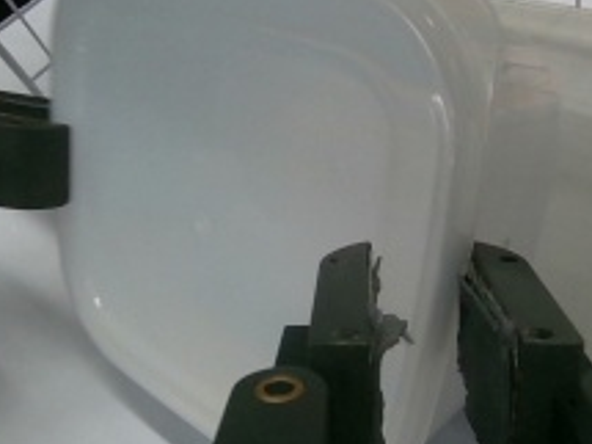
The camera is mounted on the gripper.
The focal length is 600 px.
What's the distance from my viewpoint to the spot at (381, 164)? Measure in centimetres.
About 10.2 centimetres
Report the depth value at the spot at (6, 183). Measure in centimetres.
About 16.4 centimetres
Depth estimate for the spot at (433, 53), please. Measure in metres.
About 0.091 metres
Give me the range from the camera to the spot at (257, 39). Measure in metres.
About 0.123 metres
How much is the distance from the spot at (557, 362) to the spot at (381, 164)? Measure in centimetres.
About 4.5 centimetres
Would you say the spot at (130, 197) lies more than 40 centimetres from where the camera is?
Nope
